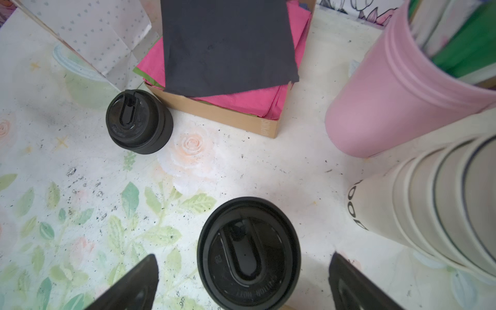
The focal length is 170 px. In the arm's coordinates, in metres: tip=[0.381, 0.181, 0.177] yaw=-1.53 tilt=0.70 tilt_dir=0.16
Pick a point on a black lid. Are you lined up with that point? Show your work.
Black lid: at (248, 246)
Spot straight below the gripper: (249, 244)
Offset right in the image ≈ -0.001 m
Offset up in the image ≈ -0.001 m
Image right, in the arm's axes = (cos(yaw), sin(yaw)) = (cos(-1.53), sin(-1.53)) = (0.041, -0.999)
Image up, in the arm's axes = (-sin(yaw), cos(yaw)) = (0.999, 0.041)
Move = offset right × image right + offset up × image up = -0.001 × (0.041, -0.999) + (-0.001) × (0.999, 0.041) = (-0.001, 0.001) m
Target = tip + move = (0.381, 0.181) + (-0.001, 0.001) = (0.380, 0.182) m
Length of the move = √((-0.001)² + 0.001²) = 0.001 m
Lined up (within 0.02 m)? 0.001 < 0.02, so yes
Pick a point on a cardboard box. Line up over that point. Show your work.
Cardboard box: at (250, 123)
Spot straight below the gripper: (249, 244)
Offset right in the image ≈ -0.005 m
Offset up in the image ≈ 0.135 m
Image right, in the arm's axes = (cos(yaw), sin(yaw)) = (cos(-1.53), sin(-1.53)) = (0.041, -0.999)
Image up, in the arm's axes = (-sin(yaw), cos(yaw)) = (0.999, 0.041)
Move = offset right × image right + offset up × image up = -0.005 × (0.041, -0.999) + 0.135 × (0.999, 0.041) = (0.135, 0.011) m
Target = tip + move = (0.381, 0.181) + (0.135, 0.011) = (0.516, 0.192) m
Length of the move = √(0.135² + 0.011²) = 0.135 m
Lined up before moving (within 0.02 m)? 0.135 ≥ 0.02, so no
